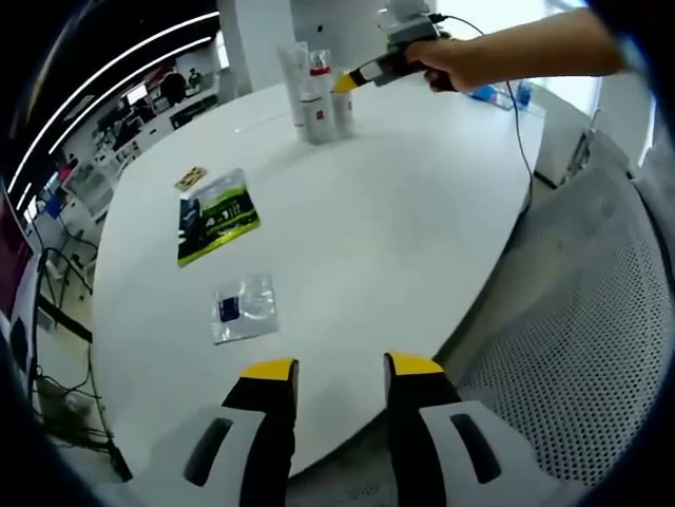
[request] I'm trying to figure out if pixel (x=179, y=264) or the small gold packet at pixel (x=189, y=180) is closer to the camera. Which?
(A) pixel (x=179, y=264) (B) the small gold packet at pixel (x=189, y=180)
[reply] A
